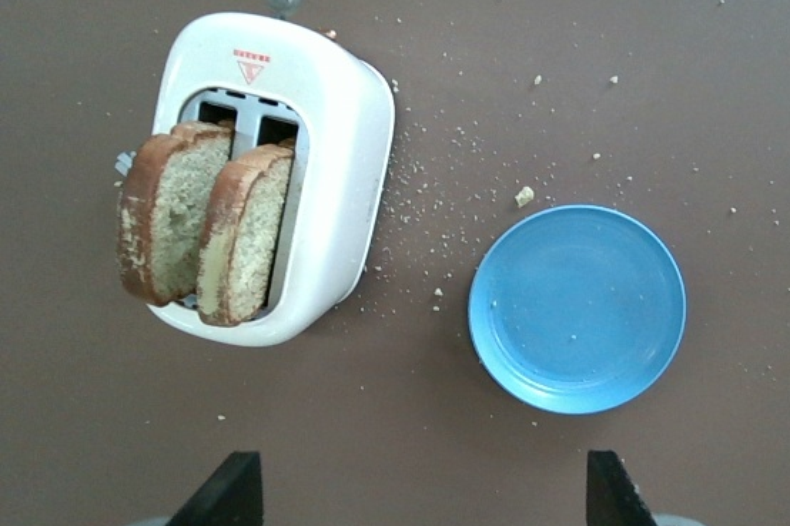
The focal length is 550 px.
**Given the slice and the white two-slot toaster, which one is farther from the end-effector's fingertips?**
The white two-slot toaster.

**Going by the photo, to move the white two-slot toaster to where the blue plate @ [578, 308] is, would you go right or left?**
Right.

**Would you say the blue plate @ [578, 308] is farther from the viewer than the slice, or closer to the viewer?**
Farther.

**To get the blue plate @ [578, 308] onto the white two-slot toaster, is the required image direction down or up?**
Up.

